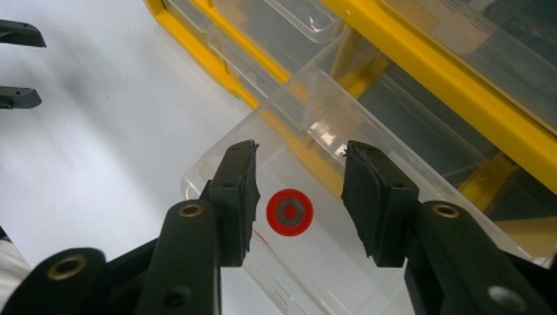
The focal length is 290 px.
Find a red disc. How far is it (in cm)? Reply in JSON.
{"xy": [289, 206], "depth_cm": 17.8}
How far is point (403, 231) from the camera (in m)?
0.079
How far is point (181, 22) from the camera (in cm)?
32.8
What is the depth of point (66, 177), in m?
0.308
